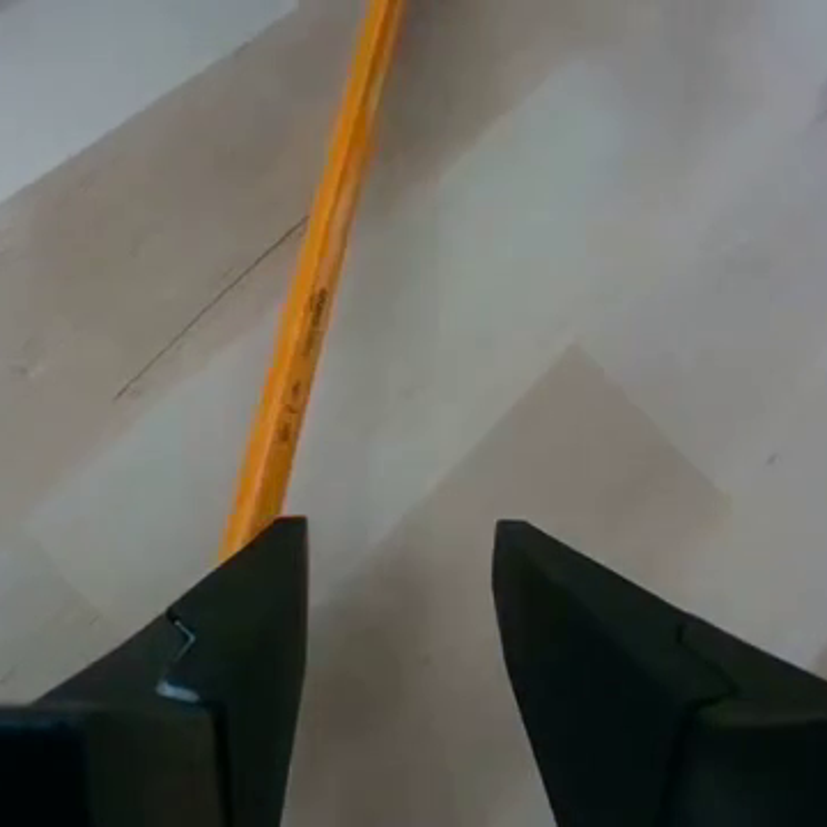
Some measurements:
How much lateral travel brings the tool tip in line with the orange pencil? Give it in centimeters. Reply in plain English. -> My estimate is 1.3 cm to the left.
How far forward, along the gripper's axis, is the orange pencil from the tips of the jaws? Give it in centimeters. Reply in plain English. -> 3.6 cm more.
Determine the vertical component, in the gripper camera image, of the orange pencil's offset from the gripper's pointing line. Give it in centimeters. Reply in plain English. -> 3.7 cm up in the tool frame.
